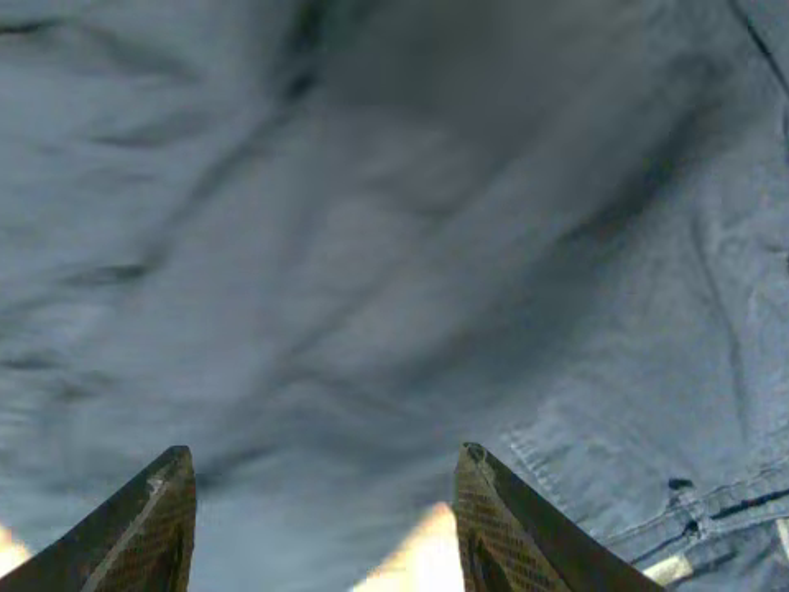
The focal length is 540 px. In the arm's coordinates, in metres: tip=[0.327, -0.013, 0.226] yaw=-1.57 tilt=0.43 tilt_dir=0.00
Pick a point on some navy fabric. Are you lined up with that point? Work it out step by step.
Navy fabric: at (318, 239)
Where the gripper would land: (324, 350)
Gap right in the image ≈ -0.004 m
Gap up in the image ≈ 0.069 m
Image right, in the arm's axes = (cos(yaw), sin(yaw)) = (cos(-1.57), sin(-1.57)) = (0.001, -1.000)
Image up, in the arm's axes = (-sin(yaw), cos(yaw)) = (1.000, 0.001)
Move = gap right × image right + gap up × image up = -0.004 × (0.001, -1.000) + 0.069 × (1.000, 0.001) = (0.069, 0.004) m
Target = tip + move = (0.327, -0.013) + (0.069, 0.004) = (0.396, -0.009) m
Length of the move = √(0.069² + 0.004²) = 0.069 m
Lined up (within 0.02 m)? 0.069 ≥ 0.02, so no
